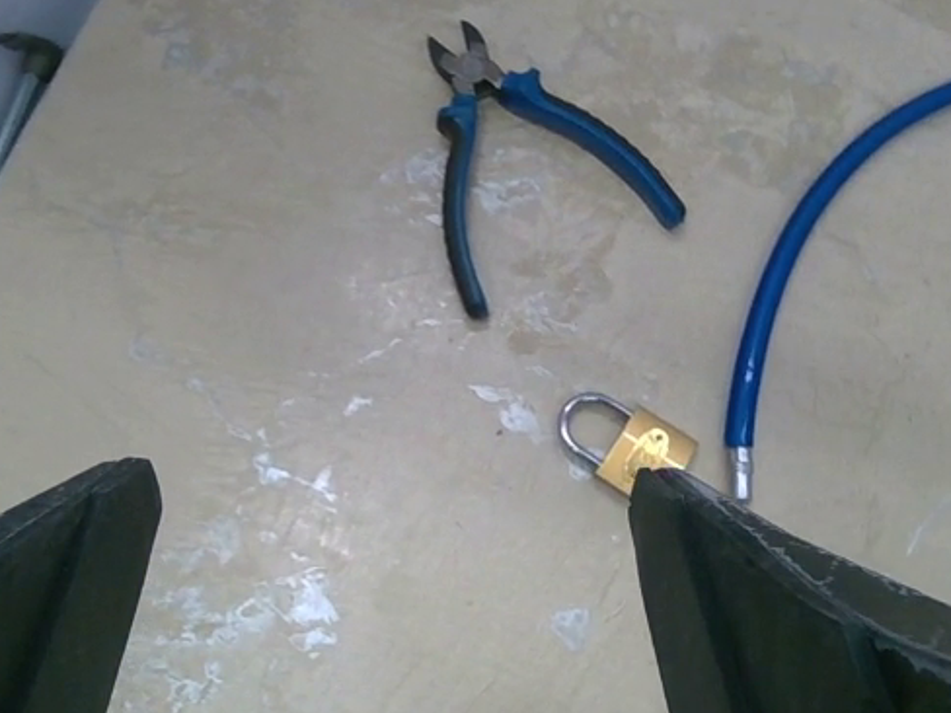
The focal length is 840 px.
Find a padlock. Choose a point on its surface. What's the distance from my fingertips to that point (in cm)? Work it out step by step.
Where the fingertips would meet: at (390, 484), depth: about 14.8 cm
Padlock: at (649, 447), depth: about 35.9 cm
Forward = object depth - fingertip depth = 35.9 - 14.8 = 21.1 cm
Right of the fingertips: about 10.0 cm
Down from the fingertips: about 1.9 cm
Total distance = sqrt(forward^2 + right^2 + down^2) = sqrt(21.1^2 + 10.0^2 + 1.9^2) = 23.4 cm
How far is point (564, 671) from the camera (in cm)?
34.6
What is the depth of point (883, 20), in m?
0.430
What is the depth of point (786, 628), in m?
0.086
